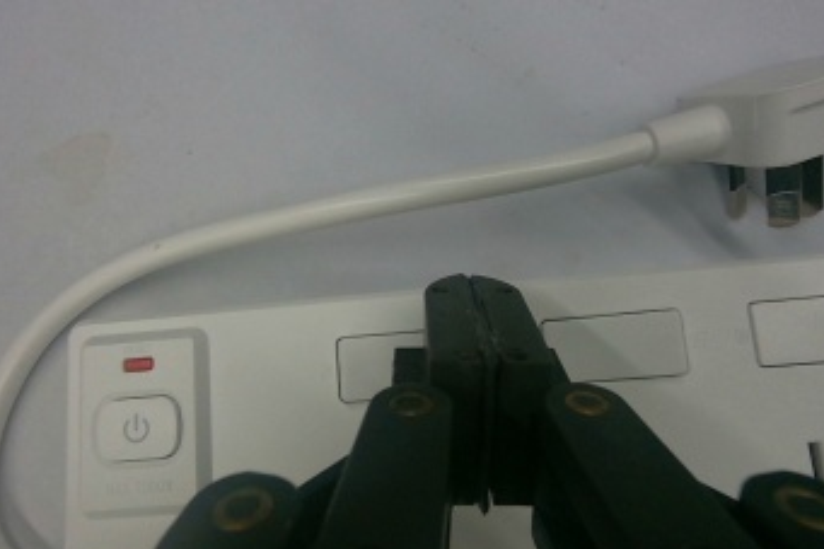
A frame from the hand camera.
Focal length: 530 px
<question>What is the real-world size of the power button near (136, 419) at its longest? I need it in centimeters. Round it. Say it as you would aloud.</question>
<answer>two centimetres</answer>
<question>Find the distance between the plug near (810, 105) and the camera. I need it in centimeters. Round it. Say it as you would aloud.</question>
<answer>ten centimetres</answer>
